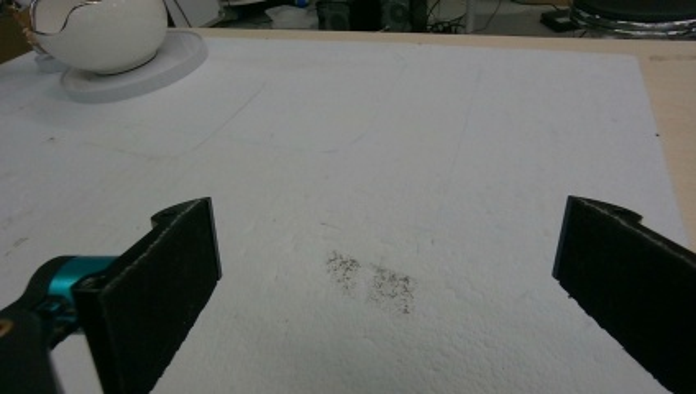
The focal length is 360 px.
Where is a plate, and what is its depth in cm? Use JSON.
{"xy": [166, 61], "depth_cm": 40.8}
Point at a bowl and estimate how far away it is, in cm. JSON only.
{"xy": [100, 33], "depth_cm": 35.2}
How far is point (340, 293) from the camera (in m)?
0.185
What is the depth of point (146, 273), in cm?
6.6
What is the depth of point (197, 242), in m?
0.084
